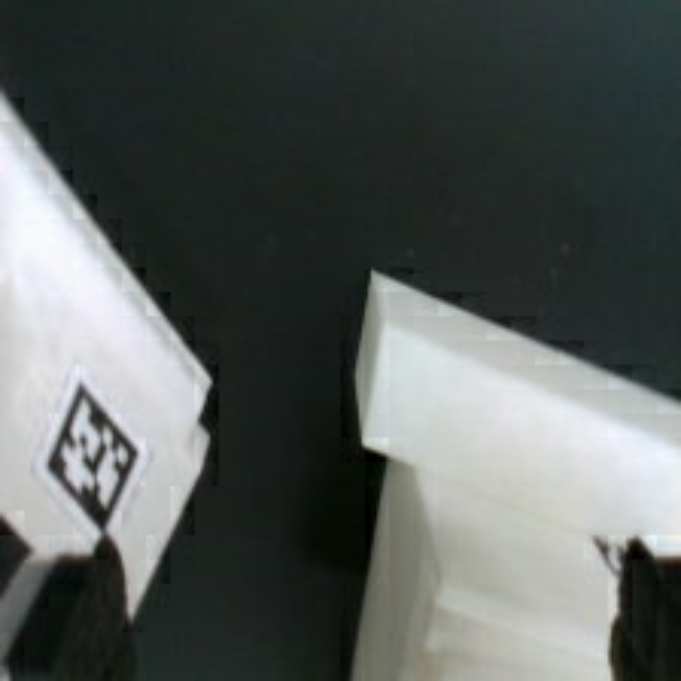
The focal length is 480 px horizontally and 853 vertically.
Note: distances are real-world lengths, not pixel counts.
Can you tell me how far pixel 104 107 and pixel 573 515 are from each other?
0.477 feet

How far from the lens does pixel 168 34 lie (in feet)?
0.441

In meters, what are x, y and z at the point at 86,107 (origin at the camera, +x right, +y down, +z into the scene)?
(-0.074, -0.036, 0.137)

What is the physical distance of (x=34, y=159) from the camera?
13.3cm

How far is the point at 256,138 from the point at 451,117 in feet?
0.188

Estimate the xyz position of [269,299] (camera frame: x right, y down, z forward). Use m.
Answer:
(-0.024, -0.006, 0.149)

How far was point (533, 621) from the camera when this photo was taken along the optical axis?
0.107 metres

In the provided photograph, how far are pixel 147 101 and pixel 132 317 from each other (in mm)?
35

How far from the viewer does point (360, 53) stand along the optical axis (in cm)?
13.7

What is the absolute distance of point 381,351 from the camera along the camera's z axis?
0.121 meters

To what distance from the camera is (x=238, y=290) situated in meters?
0.148

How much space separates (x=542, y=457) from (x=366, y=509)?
59 mm

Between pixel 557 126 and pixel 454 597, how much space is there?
0.287 feet

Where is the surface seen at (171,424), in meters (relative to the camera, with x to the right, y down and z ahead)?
(-0.051, 0.015, 0.143)

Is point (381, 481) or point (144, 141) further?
point (381, 481)

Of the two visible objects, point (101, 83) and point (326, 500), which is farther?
point (326, 500)

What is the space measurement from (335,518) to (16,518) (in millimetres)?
98

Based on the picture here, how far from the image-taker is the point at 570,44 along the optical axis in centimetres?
13.9

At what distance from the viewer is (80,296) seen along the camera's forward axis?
5.32 inches

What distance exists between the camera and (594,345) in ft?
0.512
